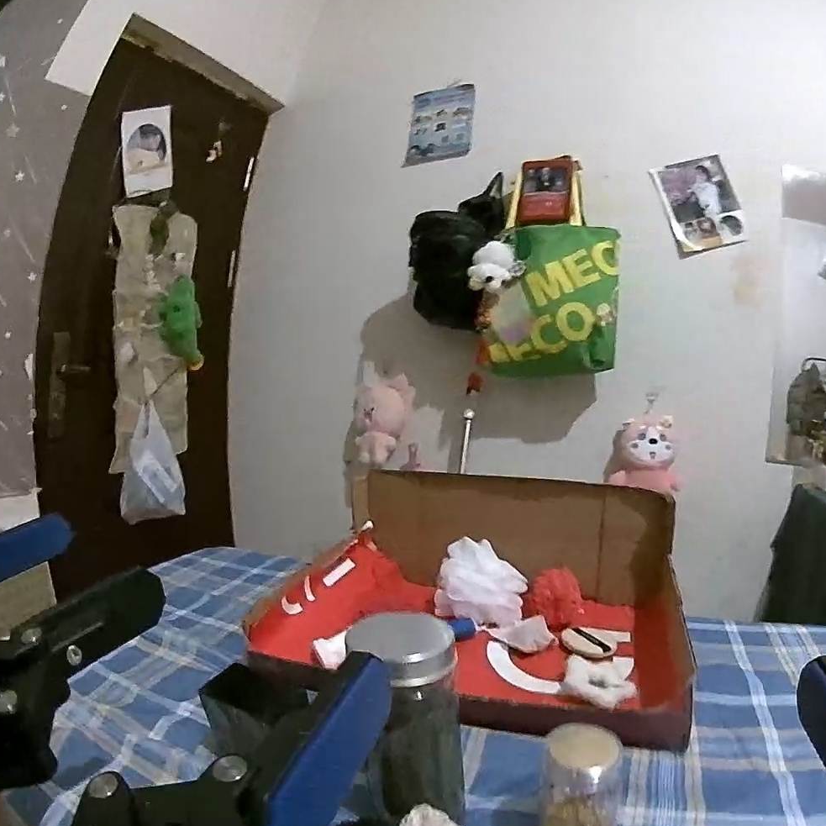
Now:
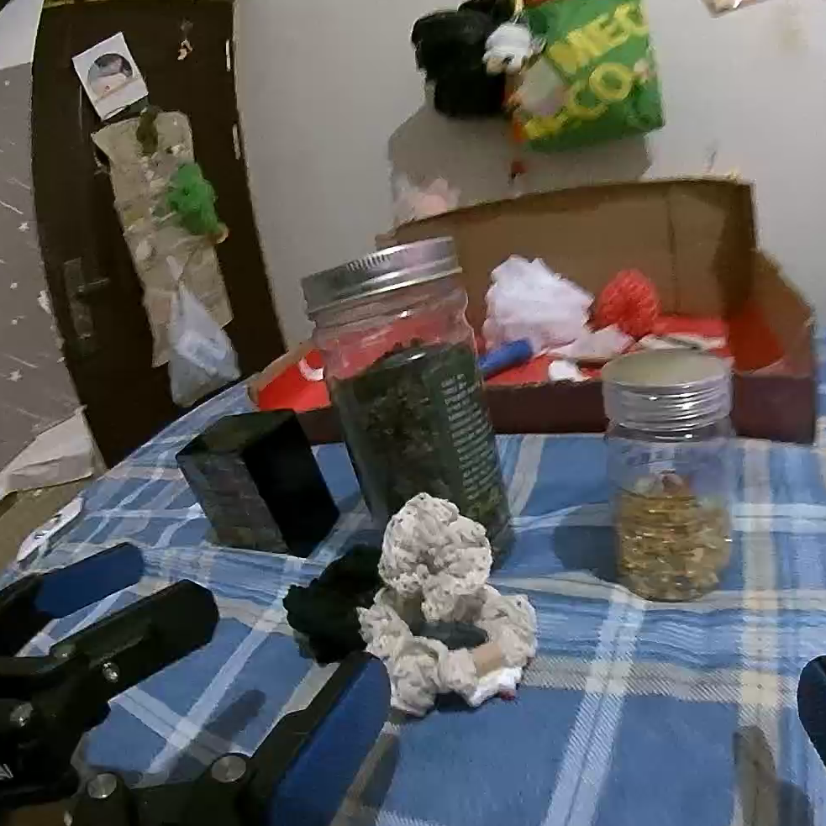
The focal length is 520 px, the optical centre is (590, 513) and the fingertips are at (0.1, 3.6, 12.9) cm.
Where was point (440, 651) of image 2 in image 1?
out of view
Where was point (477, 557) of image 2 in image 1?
out of view
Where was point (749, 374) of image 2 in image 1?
[641, 711]
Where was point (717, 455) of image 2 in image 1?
[612, 769]
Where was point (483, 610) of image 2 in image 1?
out of view
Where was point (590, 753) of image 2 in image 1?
out of view
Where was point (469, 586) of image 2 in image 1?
out of view
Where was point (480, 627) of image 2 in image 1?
out of view
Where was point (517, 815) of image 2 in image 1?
out of view
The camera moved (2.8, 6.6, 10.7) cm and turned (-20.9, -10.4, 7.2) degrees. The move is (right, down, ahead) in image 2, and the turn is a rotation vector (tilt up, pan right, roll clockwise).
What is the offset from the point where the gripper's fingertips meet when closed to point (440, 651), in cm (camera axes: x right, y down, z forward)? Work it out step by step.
In image 1: out of view, so can't triangulate
Depth by eye: about 14.0 cm
Right of the camera: about -4.3 cm
Down from the camera: about 3.9 cm
From the fingertips = (right, down, depth) - fingertips = (-4.3, 3.9, 14.0) - (0.1, 3.6, 12.9) = (-4.4, 0.3, 1.1) cm
Would the fingertips close on that exact spot? maybe
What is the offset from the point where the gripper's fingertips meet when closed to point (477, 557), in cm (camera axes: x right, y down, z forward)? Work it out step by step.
In image 1: out of view, so can't triangulate
Depth by eye: about 15.0 cm
Right of the camera = (x - centre x) * depth / focal length = (477 - 590) * 15.0 / 520 = -3.3 cm
Down from the camera = (y - centre y) * depth / focal length = (557 - 513) * 15.0 / 520 = 1.3 cm
From the fingertips = (right, down, depth) - fingertips = (-3.3, 1.3, 15.0) - (0.1, 3.6, 12.9) = (-3.4, -2.3, 2.1) cm
Would the fingertips close on that exact spot? no
